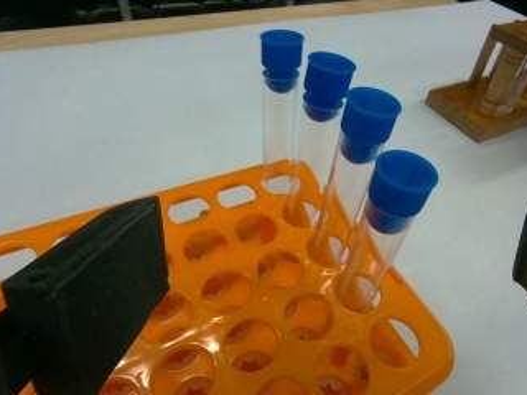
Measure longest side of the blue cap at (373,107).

~2.3cm.

